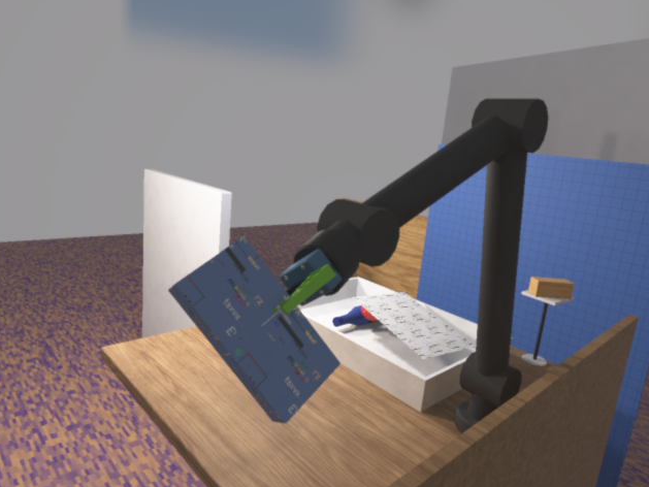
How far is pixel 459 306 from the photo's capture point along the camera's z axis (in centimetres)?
187.3

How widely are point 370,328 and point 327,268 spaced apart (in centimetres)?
91.1

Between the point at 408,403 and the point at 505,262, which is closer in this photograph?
the point at 505,262

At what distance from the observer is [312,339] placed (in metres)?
0.492

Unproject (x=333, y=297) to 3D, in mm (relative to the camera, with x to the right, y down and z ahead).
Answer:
(33, 189, 1573)

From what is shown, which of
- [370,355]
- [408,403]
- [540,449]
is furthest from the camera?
[370,355]

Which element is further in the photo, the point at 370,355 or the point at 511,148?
the point at 370,355

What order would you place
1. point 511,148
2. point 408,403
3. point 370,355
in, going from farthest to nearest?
point 370,355, point 408,403, point 511,148

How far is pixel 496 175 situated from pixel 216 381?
0.735m

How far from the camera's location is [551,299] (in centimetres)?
116.3

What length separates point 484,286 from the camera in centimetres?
81.2

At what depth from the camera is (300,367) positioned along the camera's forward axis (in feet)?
1.568

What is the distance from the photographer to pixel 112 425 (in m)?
1.994

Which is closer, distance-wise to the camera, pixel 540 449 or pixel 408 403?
pixel 540 449

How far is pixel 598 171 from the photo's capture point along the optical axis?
1.434m

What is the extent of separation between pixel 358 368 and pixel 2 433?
164.6 centimetres

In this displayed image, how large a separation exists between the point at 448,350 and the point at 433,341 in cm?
4.5

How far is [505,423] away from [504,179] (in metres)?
0.376

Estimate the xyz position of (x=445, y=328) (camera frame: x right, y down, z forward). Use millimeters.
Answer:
(340, 240, 1254)

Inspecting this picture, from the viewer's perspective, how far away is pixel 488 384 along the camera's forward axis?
2.816 ft

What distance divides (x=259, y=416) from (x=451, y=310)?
1199mm

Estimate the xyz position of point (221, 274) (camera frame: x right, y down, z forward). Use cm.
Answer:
(-10.4, 3.2, 46.4)

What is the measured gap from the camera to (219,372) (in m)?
1.063
